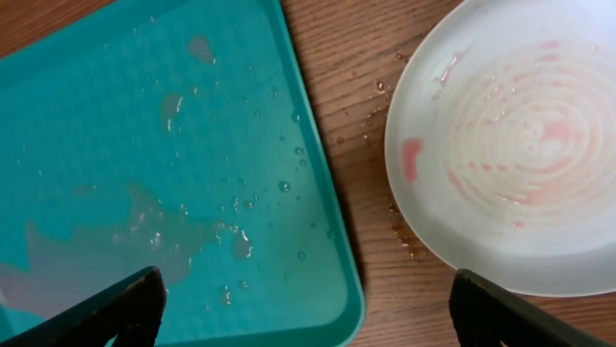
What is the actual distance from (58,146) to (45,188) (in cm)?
4.6

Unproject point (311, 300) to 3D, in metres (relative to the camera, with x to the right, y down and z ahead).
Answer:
(0.005, 0.105, 0.256)

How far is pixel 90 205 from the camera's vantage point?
285mm

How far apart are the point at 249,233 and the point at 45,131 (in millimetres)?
210

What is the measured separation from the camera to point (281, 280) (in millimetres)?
258

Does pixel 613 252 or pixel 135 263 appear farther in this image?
pixel 135 263

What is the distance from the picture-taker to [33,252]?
0.313 m

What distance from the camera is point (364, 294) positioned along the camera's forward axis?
0.246 m

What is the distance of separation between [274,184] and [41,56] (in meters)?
0.229

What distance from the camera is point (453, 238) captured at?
211 mm

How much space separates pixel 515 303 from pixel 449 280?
0.584 ft

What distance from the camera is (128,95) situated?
255 millimetres

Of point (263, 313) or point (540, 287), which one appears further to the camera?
point (263, 313)

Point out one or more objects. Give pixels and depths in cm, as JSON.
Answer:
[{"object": "white plate", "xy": [520, 145], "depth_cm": 19.2}, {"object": "turquoise tray", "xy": [145, 116], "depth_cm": 25.5}]

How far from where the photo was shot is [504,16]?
17.5 cm

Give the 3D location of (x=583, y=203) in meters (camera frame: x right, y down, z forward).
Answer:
(0.172, 0.019, 0.191)

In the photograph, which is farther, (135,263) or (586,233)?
(135,263)

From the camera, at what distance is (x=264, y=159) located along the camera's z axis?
24.0cm
